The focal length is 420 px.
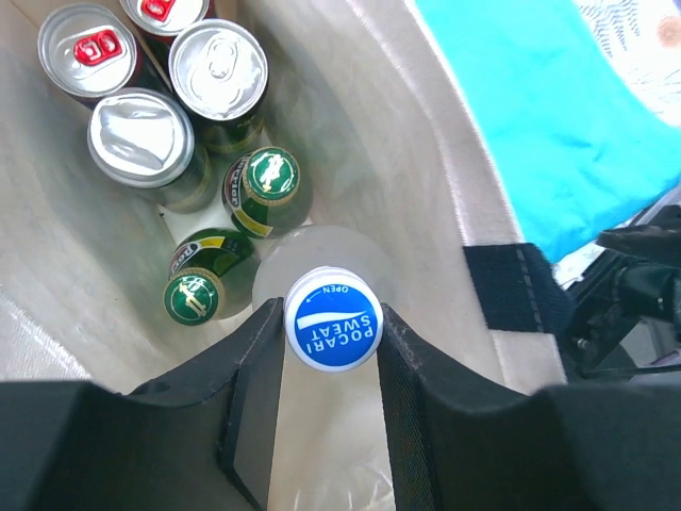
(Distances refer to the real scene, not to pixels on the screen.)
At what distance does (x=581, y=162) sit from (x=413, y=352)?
400mm

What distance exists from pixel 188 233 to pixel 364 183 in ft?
0.66

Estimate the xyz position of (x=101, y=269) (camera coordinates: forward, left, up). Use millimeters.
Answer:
(233, 130, -6)

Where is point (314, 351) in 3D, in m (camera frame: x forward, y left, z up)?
(0.123, 0.005, -0.027)

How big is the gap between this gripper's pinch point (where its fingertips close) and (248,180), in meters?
0.09

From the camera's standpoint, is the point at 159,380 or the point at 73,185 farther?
the point at 73,185

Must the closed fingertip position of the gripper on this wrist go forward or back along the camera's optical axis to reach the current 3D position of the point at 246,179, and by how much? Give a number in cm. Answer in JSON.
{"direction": "forward", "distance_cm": 5.2}

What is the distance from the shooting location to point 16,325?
0.493 ft

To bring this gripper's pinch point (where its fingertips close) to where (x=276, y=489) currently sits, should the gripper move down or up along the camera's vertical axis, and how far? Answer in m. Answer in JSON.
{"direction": "down", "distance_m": 0.091}

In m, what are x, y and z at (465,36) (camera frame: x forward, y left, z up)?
(0.369, -0.119, 0.199)

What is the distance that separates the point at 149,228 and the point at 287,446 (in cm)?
20.8

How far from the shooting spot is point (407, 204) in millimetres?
192

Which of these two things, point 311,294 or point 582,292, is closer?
point 311,294

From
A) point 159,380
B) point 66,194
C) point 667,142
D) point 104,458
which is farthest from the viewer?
point 667,142

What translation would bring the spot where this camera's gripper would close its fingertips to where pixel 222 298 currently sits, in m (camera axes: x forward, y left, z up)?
(0.058, 0.053, -0.002)

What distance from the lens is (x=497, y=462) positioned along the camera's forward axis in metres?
0.04

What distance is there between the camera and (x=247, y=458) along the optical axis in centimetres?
8.5

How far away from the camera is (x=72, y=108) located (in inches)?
10.88

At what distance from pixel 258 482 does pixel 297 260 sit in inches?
3.69

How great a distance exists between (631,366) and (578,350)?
0.228ft

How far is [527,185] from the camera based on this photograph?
397 millimetres

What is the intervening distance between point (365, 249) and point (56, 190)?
184 mm

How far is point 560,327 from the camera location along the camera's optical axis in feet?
0.49

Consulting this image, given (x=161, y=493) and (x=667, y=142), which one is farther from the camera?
(x=667, y=142)

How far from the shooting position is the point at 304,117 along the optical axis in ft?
0.90

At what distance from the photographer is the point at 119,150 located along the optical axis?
22.3cm

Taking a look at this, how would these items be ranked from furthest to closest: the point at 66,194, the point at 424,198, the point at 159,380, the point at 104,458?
the point at 66,194
the point at 424,198
the point at 159,380
the point at 104,458
